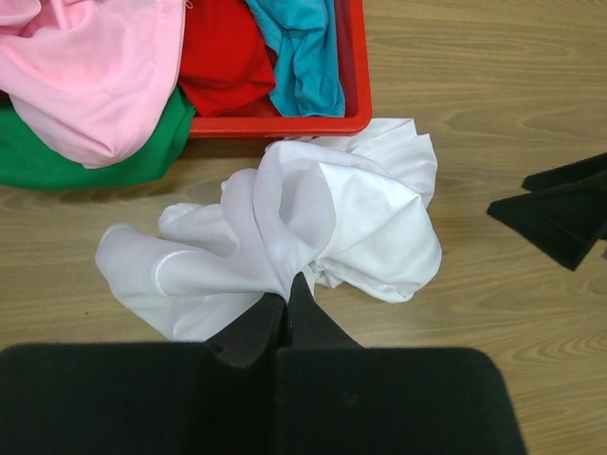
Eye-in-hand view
<question>Is it the case that the spot at pixel (82, 120) lies farther from the camera than the spot at pixel (184, 97)?</question>
<answer>No</answer>
<question>Is the spot at pixel (453, 369) nearer the camera than the spot at pixel (499, 31) is?</question>
<answer>Yes</answer>
<question>what depth is the spot at pixel (461, 82) at
Tell me briefly.</question>
<answer>The depth of the spot at pixel (461, 82) is 44.1 centimeters.</answer>
